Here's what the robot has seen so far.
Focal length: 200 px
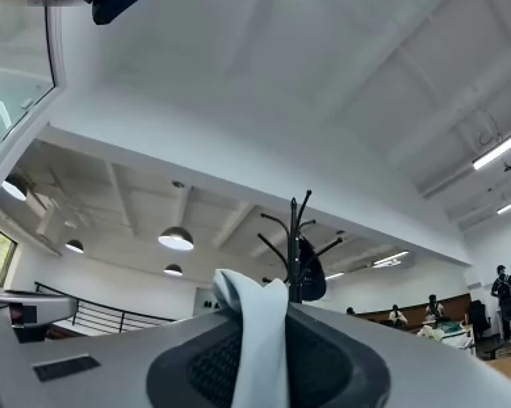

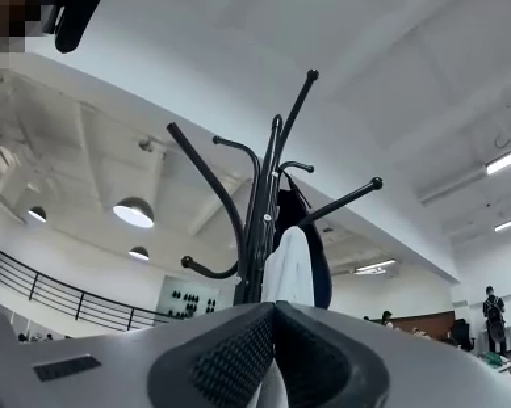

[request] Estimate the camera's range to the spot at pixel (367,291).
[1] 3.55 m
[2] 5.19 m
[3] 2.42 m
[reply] [2] 5.19 m
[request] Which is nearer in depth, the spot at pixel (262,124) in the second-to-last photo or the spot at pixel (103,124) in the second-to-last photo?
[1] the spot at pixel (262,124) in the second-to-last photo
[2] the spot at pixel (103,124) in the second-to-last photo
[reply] [2] the spot at pixel (103,124) in the second-to-last photo
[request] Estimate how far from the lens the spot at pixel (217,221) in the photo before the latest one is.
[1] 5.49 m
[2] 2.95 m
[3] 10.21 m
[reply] [1] 5.49 m
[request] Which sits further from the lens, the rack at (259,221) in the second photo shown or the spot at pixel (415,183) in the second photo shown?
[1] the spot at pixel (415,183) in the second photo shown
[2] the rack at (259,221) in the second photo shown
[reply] [1] the spot at pixel (415,183) in the second photo shown
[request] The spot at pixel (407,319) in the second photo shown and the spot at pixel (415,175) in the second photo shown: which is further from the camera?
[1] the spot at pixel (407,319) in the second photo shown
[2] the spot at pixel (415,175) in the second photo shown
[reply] [1] the spot at pixel (407,319) in the second photo shown
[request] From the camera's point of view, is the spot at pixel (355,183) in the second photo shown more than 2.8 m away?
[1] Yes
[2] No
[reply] [2] No
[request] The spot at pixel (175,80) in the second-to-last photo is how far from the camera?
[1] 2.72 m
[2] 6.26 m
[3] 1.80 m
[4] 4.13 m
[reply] [3] 1.80 m
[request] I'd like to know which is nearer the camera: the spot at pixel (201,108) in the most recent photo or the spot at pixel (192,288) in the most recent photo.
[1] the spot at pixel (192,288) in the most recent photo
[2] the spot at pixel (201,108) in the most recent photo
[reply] [2] the spot at pixel (201,108) in the most recent photo
